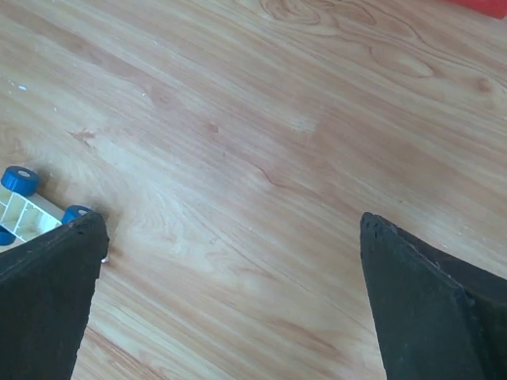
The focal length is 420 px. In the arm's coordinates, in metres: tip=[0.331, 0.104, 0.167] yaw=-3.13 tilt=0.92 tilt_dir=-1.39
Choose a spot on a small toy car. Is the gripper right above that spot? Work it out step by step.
Small toy car: pixel (20, 215)
Spot straight below the gripper: (288, 203)
Offset right in the picture ≈ -0.212 m
Offset up in the picture ≈ -0.010 m
Picture right, in the arm's axes = (cos(yaw), sin(yaw)) = (cos(-3.13), sin(-3.13)) = (-1.000, -0.012)
Picture up, in the arm's axes = (-sin(yaw), cos(yaw)) = (0.012, -1.000)
Move = offset right × picture right + offset up × picture up = -0.212 × (-1.000, -0.012) + (-0.010) × (0.012, -1.000) = (0.212, 0.013) m
Target = tip + move = (0.331, 0.104) + (0.212, 0.013) = (0.543, 0.117) m
Distance to move = √(0.212² + 0.013²) = 0.212 m
Lined up (within 0.02 m)? 0.212 ≥ 0.02, so no
